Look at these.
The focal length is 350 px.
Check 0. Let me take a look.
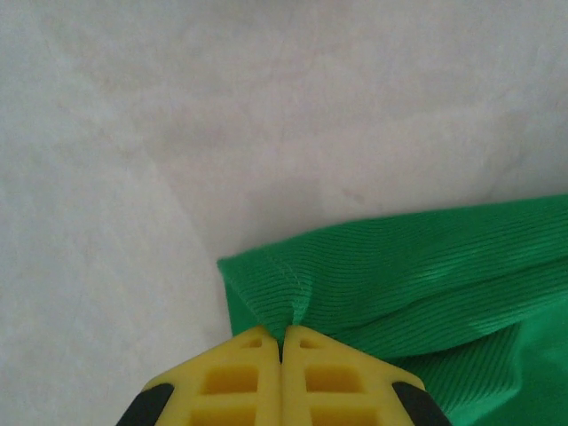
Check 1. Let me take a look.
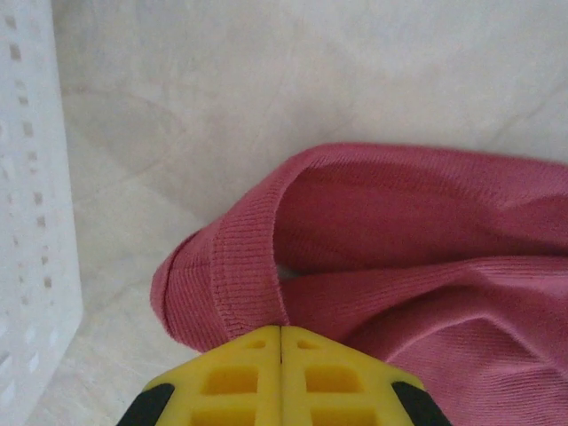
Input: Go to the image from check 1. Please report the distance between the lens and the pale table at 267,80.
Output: Roughly 13.1 cm.
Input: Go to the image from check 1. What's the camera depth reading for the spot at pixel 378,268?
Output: Somewhere near 13.7 cm.
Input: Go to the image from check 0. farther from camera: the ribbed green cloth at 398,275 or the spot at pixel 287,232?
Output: The spot at pixel 287,232, it's more distant.
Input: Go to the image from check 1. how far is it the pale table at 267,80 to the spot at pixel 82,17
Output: That's roughly 7.5 cm.
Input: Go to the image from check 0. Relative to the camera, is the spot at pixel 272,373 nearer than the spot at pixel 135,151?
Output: Yep.
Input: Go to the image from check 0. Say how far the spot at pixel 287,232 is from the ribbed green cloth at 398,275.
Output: The distance is about 4.4 cm.
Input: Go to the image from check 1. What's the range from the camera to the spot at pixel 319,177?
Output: I'd estimate 13.2 cm.
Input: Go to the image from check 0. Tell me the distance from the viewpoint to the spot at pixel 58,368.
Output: Roughly 13.9 cm from the viewpoint.
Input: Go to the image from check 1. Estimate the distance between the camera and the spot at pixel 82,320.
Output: Around 16.3 cm.
